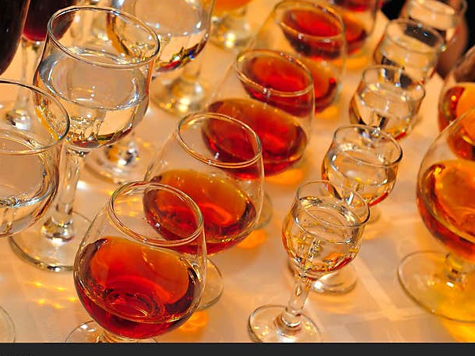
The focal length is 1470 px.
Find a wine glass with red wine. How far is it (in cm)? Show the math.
Position in the image: (215, 181)
Edge pixels: (204, 112), (217, 300)
Size in the image = sqrt((217 - 204)^2 + (300 - 112)^2) = 188 px
Physical size ≈ 10.7 cm
Depth = focal length * physical size / size in the image = 1470 * 10.7 / 188 = 83.7 cm
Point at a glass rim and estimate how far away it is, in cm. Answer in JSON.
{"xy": [9, 84], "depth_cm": 74.3}
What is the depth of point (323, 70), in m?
1.011
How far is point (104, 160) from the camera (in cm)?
96.6
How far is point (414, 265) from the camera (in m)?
0.950
